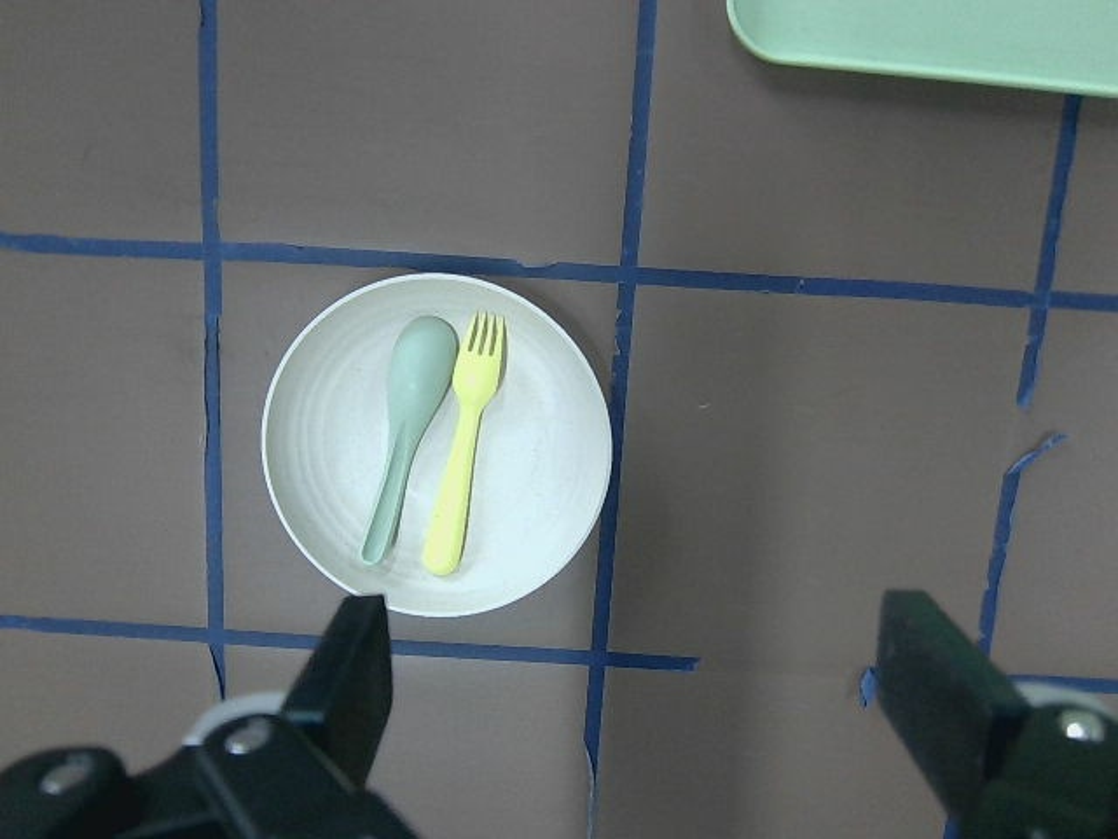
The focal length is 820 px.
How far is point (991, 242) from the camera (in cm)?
46.3
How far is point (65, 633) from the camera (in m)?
0.509
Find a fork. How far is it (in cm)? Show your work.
Pixel: (479, 362)
Edges: (437, 574), (489, 313)
Apparent size = sqrt((489 - 437)^2 + (574 - 313)^2) = 266 px
True size: about 15.7 cm
Distance = focal length * true size / apparent size = 820 * 15.7 / 266 = 48.4 cm
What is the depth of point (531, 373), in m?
0.477
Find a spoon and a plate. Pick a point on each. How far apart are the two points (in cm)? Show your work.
Spoon: at (421, 367), depth: about 46.2 cm
Plate: at (545, 444), depth: about 48.5 cm
Difference in the image plane: about 8.2 cm
Depth difference = 48.5 - 46.2 = 2.3 cm
Straight-line distance = sqrt(difference in the image plane^2 + depth difference^2) = sqrt(8.2^2 + 2.3^2) = 8.5 cm
